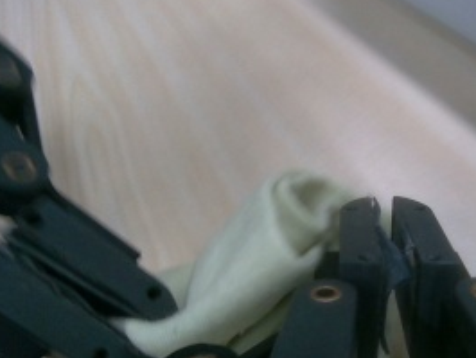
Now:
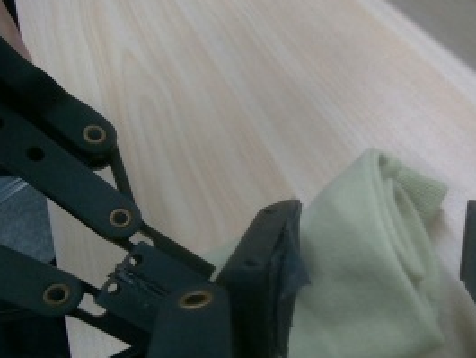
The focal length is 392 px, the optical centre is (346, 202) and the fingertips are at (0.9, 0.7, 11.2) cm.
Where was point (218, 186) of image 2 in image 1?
[164, 217]
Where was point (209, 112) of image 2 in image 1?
[160, 140]
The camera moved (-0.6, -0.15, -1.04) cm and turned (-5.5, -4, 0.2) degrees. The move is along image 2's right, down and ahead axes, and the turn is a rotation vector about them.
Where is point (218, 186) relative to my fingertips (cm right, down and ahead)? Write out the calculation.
Match in image 1: (164, 217)
Lens distortion: small
Corrected for the turn = (164, 217) rotated by (5.5, 4, -0.2) degrees = (196, 180)
Parallax in x = 196 - 218 = -22 px
Pixels from centre = 196 - 346 = -150 px
Depth = (focal length × move right - pixels from centre × move ahead) / parallax = (392 × (-0.6) - (-150) × (-1.04)) / (-22) = (-235.2 - 156) / (-22) = -391.2 / (-22) = 17.8 cm
Right of the camera = (x - centre x) × depth / focal length = (218 - 346) × 17.8 / 392 = -5.8 cm
Down from the camera = (y - centre y) × depth / focal length = (186 - 202) × 17.8 / 392 = -0.7 cm
From the fingertips = (right, down, depth) - fingertips = (-5.8, -0.7, 17.8) - (0.9, 0.7, 11.2) = (-6.7, -1.4, 6.6) cm
Between the fingers? no
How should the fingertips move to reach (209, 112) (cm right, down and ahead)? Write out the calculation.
Match in image 1: (160, 140)
Lens distortion: small
Corrected for the turn = (160, 140) rotated by (5.5, 4, -0.2) degrees = (189, 104)
Parallax in x = 189 - 209 = -20 px
Pixels from centre = 189 - 346 = -157 px
Depth = (focal length × move right - pixels from centre × move ahead) / parallax = (392 × (-0.6) - (-157) × (-1.04)) / (-20) = (-235.2 - 163.28) / (-20) = -398.48 / (-20) = 19.9 cm
Right of the camera = (x - centre x) × depth / focal length = (209 - 346) × 19.9 / 392 = -7.0 cm
Down from the camera = (y - centre y) × depth / focal length = (112 - 202) × 19.9 / 392 = -4.6 cm
From the fingertips = (right, down, depth) - fingertips = (-7.0, -4.6, 19.9) - (0.9, 0.7, 11.2) = (-7.9, -5.3, 8.7) cm
Between the fingers? no
